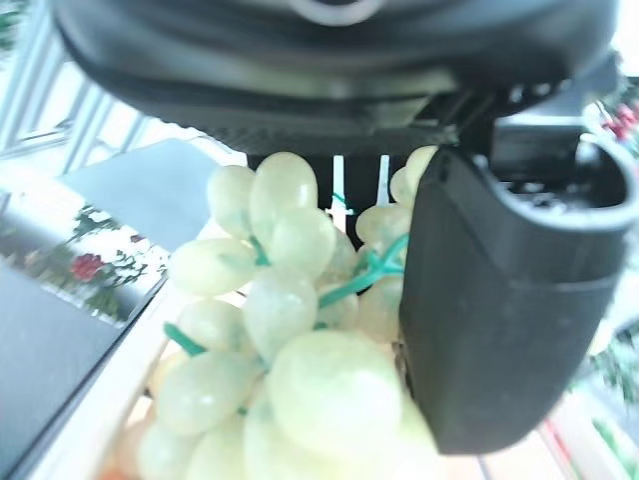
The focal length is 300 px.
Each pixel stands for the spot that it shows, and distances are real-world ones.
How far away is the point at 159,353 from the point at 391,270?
10.0cm

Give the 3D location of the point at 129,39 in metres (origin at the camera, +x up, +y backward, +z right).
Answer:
(0.030, -0.043, -0.029)

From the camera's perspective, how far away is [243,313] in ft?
0.254

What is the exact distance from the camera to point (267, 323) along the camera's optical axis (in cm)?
6.9

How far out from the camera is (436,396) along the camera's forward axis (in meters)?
0.064

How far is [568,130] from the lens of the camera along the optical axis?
48 mm

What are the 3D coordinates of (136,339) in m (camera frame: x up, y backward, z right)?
(-0.037, -0.126, -0.082)

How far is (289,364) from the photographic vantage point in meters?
0.063

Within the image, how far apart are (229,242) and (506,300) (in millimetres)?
67

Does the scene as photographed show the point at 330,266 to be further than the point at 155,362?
No

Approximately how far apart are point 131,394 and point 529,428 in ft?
0.394

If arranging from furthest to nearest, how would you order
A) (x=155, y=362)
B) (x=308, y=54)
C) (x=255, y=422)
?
(x=155, y=362), (x=255, y=422), (x=308, y=54)

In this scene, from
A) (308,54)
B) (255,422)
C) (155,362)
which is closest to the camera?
(308,54)

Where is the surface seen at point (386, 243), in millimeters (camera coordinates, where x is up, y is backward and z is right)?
(2, -89, 16)

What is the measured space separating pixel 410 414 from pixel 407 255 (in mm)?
36

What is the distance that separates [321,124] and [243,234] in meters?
0.041

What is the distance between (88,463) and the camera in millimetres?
84

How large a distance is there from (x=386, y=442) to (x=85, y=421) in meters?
0.097

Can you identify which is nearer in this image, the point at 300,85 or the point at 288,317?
the point at 300,85

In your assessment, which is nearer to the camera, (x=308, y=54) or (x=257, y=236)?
(x=308, y=54)

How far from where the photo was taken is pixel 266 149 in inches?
3.14

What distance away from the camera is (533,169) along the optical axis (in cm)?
5.1

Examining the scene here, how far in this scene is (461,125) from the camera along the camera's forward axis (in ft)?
0.180
